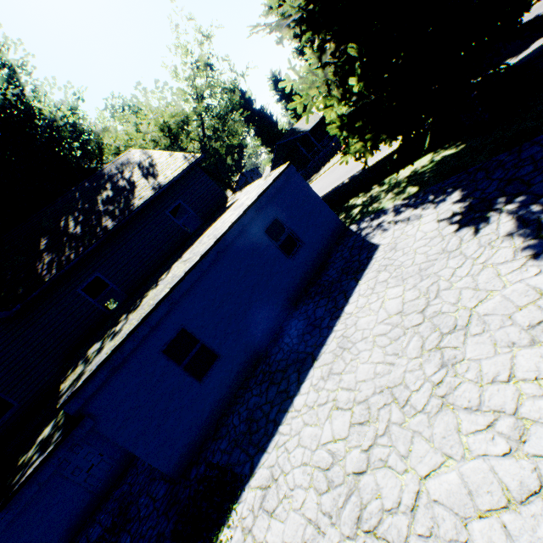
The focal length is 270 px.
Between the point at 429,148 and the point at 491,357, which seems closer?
the point at 491,357

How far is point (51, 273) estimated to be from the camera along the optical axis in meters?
10.6

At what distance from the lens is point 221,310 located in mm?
8344

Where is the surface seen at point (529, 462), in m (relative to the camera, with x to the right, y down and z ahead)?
(2.43, 1.81, 2.57)

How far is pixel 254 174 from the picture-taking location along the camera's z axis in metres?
71.9

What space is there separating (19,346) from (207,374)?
756cm

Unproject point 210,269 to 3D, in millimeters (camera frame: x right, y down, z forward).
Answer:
(-1884, -66, 8430)

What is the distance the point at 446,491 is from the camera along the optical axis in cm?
287

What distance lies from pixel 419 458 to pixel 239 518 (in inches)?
132

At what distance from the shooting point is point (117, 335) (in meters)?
7.57

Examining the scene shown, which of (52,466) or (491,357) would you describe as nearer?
(491,357)

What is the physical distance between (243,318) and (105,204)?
996cm

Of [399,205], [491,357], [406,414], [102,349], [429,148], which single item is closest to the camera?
[491,357]

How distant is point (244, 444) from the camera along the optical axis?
19.7 feet

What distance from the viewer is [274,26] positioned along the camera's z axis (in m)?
8.06

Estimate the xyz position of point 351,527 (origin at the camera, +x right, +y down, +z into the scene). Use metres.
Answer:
(0.97, 3.10, 3.29)

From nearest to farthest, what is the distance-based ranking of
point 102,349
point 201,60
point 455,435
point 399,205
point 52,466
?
point 455,435
point 52,466
point 102,349
point 399,205
point 201,60

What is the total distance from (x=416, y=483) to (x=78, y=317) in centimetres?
1208

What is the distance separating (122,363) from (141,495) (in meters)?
4.35

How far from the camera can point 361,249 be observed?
864 centimetres

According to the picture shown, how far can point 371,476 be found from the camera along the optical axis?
11.6ft

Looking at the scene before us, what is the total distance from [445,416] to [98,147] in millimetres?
27162

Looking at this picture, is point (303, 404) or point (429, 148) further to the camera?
point (429, 148)
